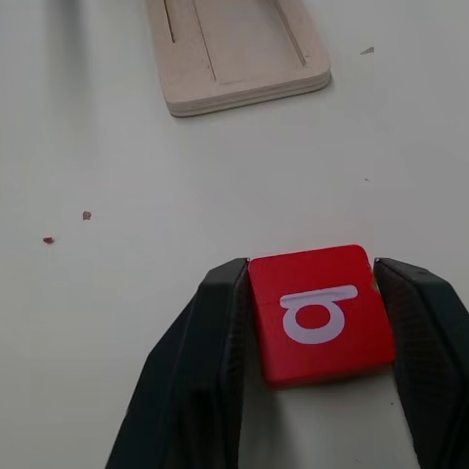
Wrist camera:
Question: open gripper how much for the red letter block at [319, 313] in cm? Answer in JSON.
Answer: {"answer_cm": 3.0}

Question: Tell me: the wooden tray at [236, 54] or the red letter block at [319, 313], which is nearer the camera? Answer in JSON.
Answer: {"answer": "red letter block"}

